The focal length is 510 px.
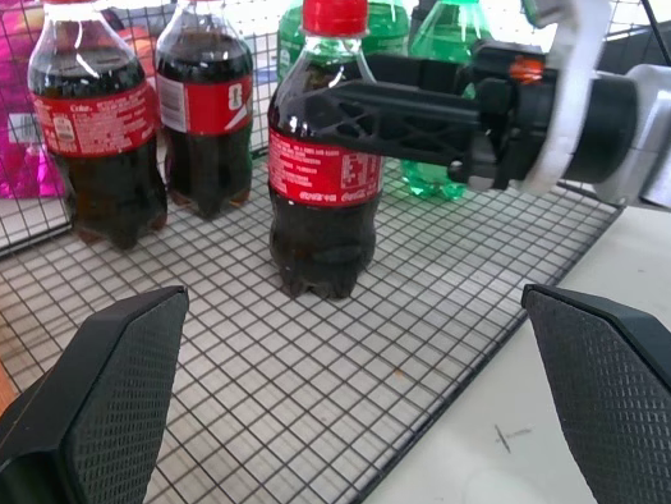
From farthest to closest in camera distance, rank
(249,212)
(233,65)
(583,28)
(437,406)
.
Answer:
1. (249,212)
2. (233,65)
3. (437,406)
4. (583,28)

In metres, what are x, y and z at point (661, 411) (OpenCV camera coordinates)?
(0.042, 0.021, 0.067)

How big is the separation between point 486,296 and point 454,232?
0.069 meters

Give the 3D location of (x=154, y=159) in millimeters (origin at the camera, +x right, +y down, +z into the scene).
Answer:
(-112, -58, 307)

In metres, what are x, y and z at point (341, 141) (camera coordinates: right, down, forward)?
(0.003, -0.048, 0.217)

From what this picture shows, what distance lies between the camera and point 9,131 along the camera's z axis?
1.130 feet

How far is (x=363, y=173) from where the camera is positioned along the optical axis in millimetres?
242

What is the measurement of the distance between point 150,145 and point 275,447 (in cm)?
18.9

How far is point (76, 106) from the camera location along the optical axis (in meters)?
0.256

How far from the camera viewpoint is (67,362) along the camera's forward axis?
67mm

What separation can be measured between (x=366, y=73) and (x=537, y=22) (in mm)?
74

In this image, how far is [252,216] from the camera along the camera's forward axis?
14.27 inches

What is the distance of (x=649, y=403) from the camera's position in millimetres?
69

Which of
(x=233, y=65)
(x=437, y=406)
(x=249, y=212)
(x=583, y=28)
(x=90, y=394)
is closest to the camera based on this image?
(x=90, y=394)

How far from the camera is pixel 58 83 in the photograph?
25.0 centimetres

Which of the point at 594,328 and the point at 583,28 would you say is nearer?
the point at 594,328

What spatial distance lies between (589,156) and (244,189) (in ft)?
0.757

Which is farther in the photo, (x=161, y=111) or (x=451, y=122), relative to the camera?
(x=161, y=111)

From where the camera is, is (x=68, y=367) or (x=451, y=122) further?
(x=451, y=122)

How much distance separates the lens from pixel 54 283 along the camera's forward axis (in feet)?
0.956

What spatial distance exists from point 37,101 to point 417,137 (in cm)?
20.0

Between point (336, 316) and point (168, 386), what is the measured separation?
200 mm

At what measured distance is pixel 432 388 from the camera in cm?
24.8
